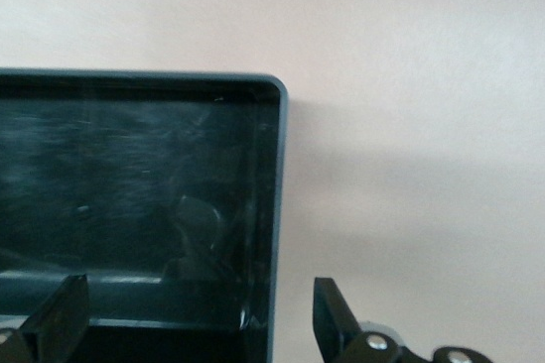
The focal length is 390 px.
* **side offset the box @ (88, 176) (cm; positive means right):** -10.6
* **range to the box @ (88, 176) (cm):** 32.1
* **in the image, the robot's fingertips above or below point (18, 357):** above
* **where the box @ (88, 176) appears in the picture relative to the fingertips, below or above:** above
